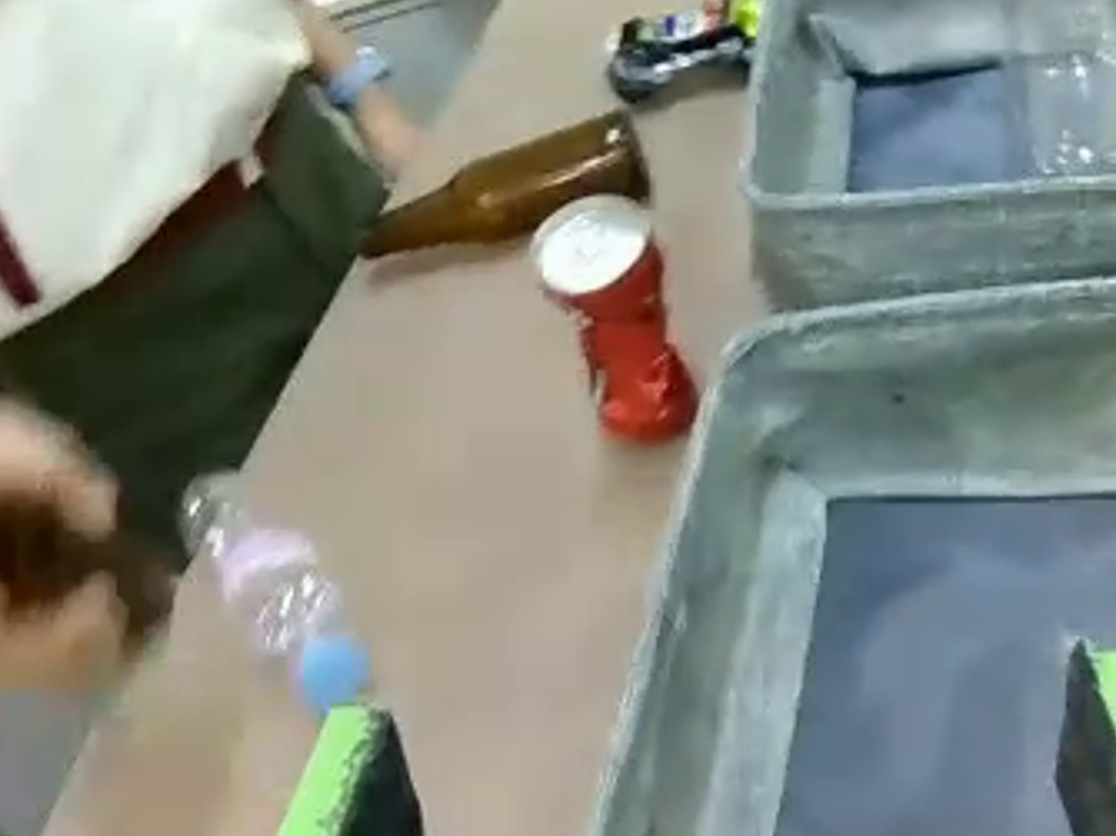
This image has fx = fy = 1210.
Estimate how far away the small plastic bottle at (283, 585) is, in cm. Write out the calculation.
Physical span ≈ 4.6 cm
Opposite edges: (236, 618), (316, 563)
Apparent span = √((316 − 236)² + (618 − 563)²) = 97 px
Depth = focal length × physical span / apparent span = 1210 × 4.6 / 97 = 57.4 cm
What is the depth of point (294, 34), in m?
0.78
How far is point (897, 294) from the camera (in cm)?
50.1
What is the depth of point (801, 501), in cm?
50.4
